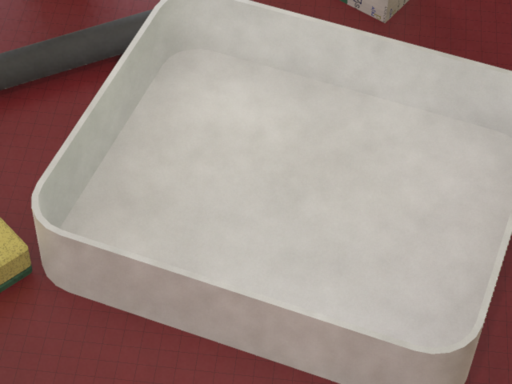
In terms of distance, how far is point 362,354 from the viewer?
2.215 feet

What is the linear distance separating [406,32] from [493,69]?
4.80 inches

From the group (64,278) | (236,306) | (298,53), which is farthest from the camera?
(298,53)

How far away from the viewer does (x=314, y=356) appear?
69.5 centimetres

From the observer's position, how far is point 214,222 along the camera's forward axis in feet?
2.555

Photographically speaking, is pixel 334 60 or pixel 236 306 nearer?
pixel 236 306

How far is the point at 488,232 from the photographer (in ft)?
2.556

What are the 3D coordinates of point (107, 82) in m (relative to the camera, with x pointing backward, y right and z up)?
(-0.783, -0.097, 0.071)

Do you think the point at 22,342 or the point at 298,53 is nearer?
the point at 22,342

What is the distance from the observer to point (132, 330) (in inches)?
28.61

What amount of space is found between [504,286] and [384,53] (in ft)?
0.599

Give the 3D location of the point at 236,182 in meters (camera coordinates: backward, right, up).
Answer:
(-0.801, -0.013, 0.006)

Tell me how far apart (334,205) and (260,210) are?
4.9 centimetres

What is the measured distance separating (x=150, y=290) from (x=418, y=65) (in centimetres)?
25.3

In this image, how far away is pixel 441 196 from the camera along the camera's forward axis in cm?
79.8

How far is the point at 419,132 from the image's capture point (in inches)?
32.90

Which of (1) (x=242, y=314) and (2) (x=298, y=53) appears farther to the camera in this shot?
(2) (x=298, y=53)

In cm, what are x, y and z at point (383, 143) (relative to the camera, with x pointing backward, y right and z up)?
(-82.8, 8.8, 3.3)

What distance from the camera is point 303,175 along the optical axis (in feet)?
2.648

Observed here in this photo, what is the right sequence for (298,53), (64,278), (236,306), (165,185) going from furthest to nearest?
(298,53) > (165,185) > (64,278) > (236,306)

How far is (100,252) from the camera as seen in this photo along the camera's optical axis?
0.698m

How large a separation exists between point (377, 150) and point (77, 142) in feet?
0.679

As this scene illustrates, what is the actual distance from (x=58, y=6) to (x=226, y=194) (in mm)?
230
